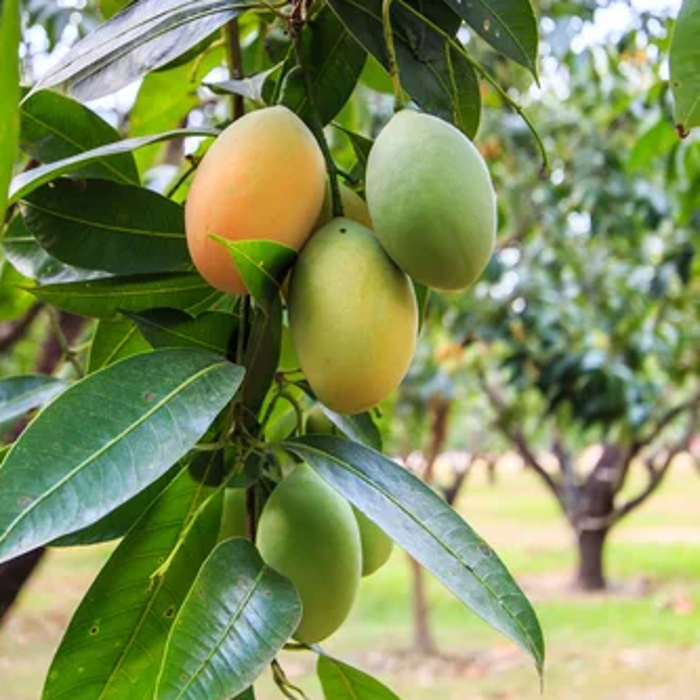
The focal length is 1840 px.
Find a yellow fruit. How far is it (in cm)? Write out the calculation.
Position in the image: (352, 318)
Opposite edges: (339, 217), (362, 410)
Size in the image = √((362 − 339)² + (410 − 217)²) = 194 px
Real size ≈ 6.5 cm
Distance from the camera = focal length × real size ÷ size in the image = 1840 × 6.5 ÷ 194 = 61.6 cm
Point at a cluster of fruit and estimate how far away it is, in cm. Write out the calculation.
Position in the image: (341, 297)
Opposite edges: (320, 637), (400, 112)
Size in the image = √((400 − 320)² + (637 − 112)²) = 531 px
Real size ≈ 18.0 cm
Distance from the camera = focal length × real size ÷ size in the image = 1840 × 18.0 ÷ 531 = 62.4 cm
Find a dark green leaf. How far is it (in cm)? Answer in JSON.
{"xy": [101, 446], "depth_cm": 57.8}
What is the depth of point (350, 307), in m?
0.60
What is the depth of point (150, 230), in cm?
70.4
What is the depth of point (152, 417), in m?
0.59
